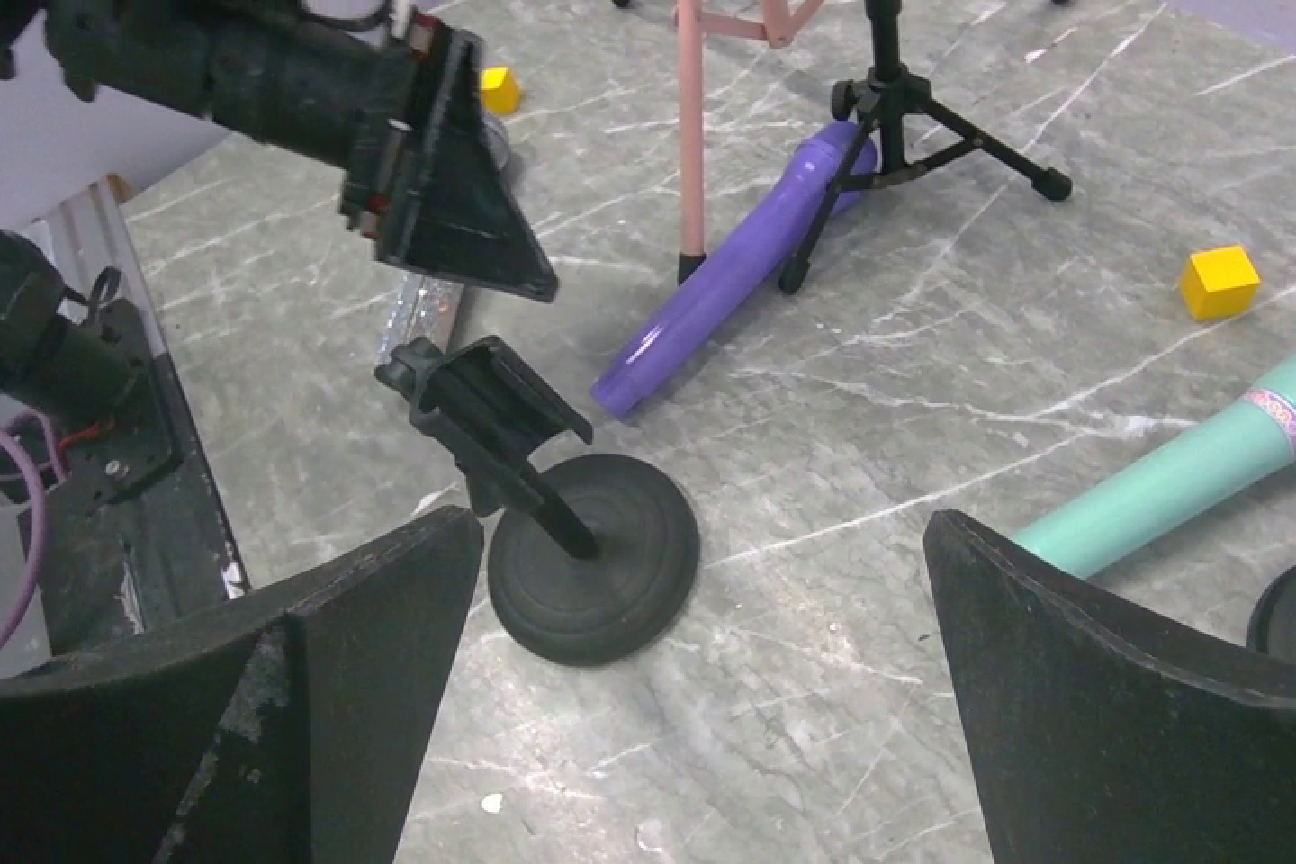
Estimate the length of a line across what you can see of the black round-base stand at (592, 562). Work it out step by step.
Physical size ~ 11.4 cm
Edge pixels: (517, 641), (672, 480)
Size in pixels = sqrt((672 - 517)**2 + (641 - 480)**2) = 223 px
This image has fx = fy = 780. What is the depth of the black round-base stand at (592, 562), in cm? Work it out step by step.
Distance = focal length * physical size / size in pixels = 780 * 11.4 / 223 = 39.9 cm
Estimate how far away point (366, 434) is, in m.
0.503
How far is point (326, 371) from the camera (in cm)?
54.1
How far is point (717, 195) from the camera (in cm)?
53.8
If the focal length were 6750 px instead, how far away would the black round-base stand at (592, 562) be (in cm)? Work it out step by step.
Distance = focal length * physical size / size in pixels = 6750 * 11.4 / 223 = 345.1 cm
